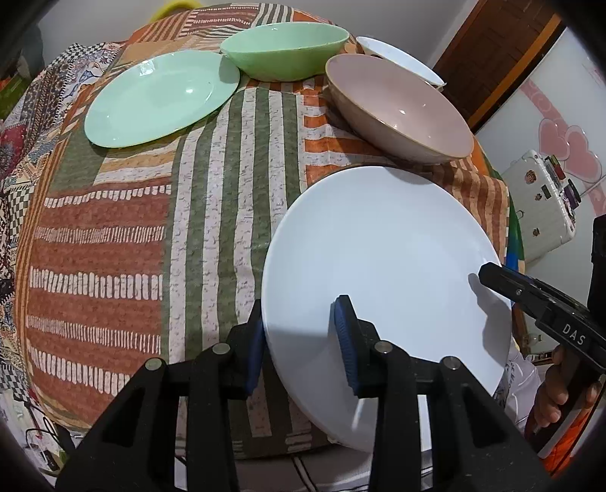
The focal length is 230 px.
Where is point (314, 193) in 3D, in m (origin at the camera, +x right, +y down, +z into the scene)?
(0.006, -0.030, 0.134)

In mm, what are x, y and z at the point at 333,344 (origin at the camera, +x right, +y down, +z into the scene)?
(15, 50, 109)

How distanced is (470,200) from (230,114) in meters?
0.252

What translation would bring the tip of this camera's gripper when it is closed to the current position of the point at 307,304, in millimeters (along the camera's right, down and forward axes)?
(2, -6, -18)

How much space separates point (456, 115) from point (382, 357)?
0.823 feet

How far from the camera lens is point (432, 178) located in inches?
7.60

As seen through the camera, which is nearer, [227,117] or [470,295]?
[470,295]

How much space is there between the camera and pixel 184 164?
15.2 cm

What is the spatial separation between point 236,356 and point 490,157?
4.756 ft

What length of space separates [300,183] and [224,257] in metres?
0.071

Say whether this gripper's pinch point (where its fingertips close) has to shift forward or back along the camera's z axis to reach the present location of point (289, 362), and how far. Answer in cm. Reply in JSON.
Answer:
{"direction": "back", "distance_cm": 3.5}

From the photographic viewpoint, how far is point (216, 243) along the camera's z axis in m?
0.142

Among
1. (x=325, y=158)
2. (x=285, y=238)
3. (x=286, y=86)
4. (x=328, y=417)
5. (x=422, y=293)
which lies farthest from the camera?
(x=286, y=86)

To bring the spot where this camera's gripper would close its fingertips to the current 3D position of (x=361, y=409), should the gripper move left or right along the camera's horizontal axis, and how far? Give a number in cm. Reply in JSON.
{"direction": "right", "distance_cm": 2.9}

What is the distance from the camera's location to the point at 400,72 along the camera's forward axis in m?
0.192

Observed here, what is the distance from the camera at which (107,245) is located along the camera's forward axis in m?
0.124

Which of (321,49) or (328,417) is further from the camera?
(321,49)

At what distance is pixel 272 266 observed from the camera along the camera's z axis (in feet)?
0.364

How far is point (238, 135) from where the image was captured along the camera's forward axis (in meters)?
0.164

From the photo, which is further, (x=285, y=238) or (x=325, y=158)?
(x=325, y=158)

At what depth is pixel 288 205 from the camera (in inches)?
5.87

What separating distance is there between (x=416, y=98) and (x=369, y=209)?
6.71 inches

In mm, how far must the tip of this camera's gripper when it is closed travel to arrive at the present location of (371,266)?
48

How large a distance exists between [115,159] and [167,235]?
3.94 inches

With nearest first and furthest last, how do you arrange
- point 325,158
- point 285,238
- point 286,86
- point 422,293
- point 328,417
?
1. point 328,417
2. point 285,238
3. point 422,293
4. point 325,158
5. point 286,86

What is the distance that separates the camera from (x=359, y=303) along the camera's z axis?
127mm

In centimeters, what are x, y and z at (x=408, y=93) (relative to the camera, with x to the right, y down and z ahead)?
(11.6, -16.9, 20.1)
